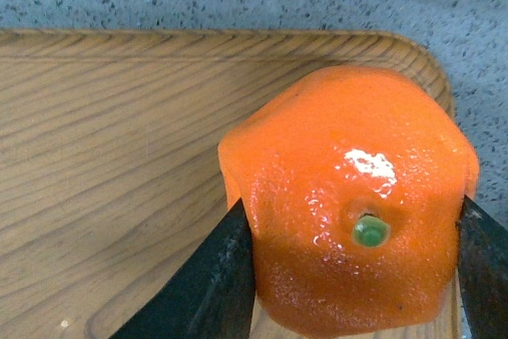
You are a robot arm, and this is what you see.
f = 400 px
> If this photo were flipped top to bottom, which half would the part of the wooden board at x=112, y=119 appear in, right or left?
Left.
> If every pixel's y were replaced by height minus y, which side would the orange at x=351, y=171 land on, right or left?
Right.
